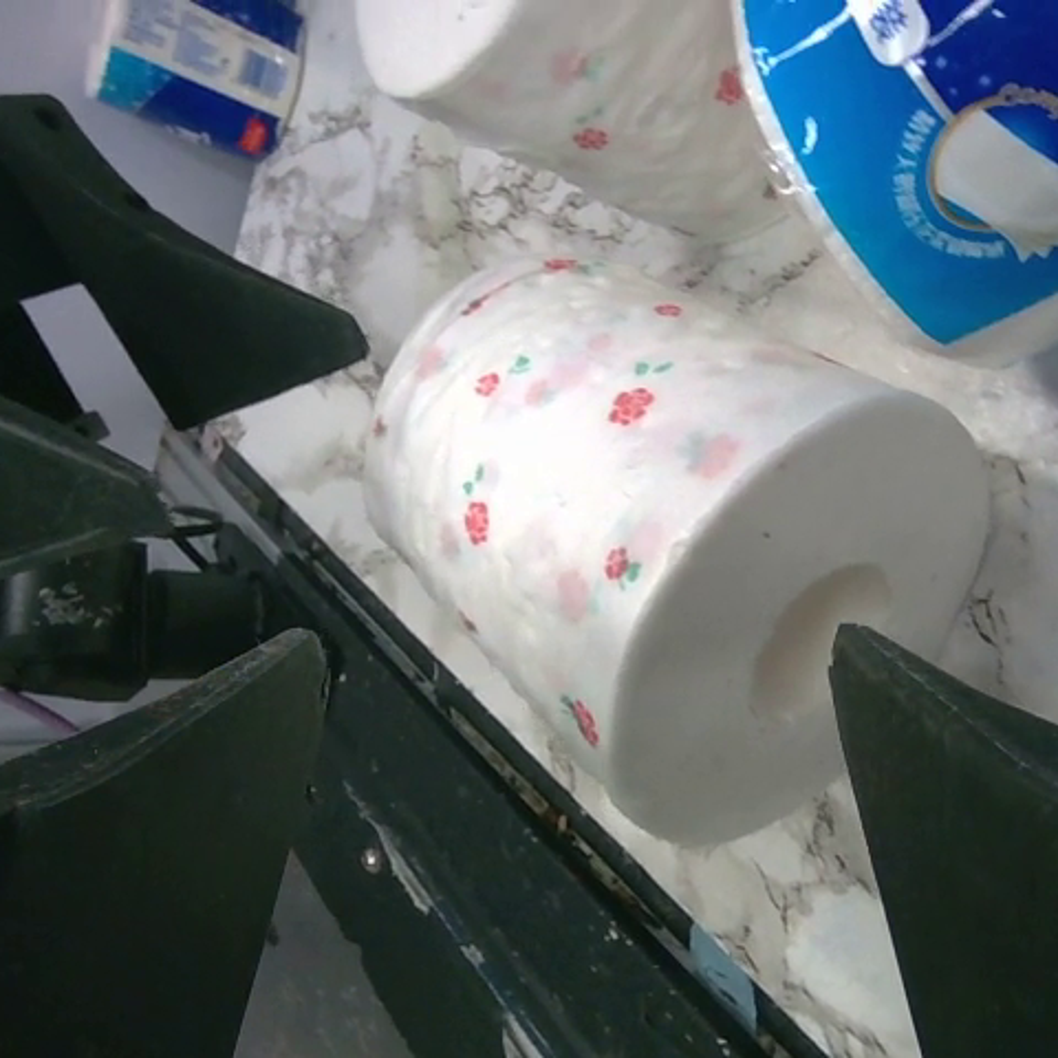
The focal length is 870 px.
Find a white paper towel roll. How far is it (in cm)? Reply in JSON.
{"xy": [644, 494], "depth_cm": 15.1}
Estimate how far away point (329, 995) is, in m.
0.417
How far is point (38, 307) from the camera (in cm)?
62.8
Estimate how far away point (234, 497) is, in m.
0.595
